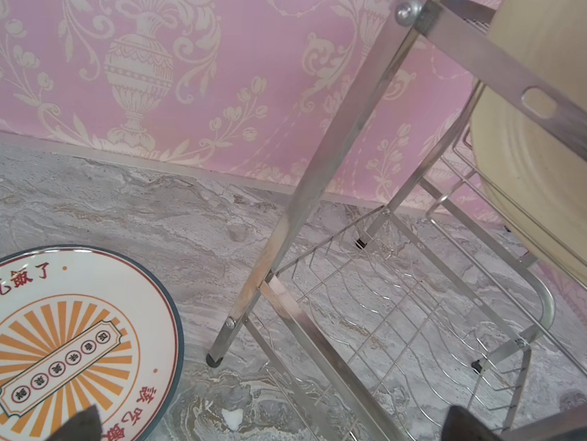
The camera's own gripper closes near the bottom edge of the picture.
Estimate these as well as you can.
Prompt: Relative to the TCP, is the dish rack located at (336,145) off to the right? Answer yes or no.
Response: yes

Prompt: Compute the up-down displacement of the dish rack located at (336,145) from the gripper's pointing axis in the gripper's frame. Roughly is fine.
Response: Go 39 mm up.

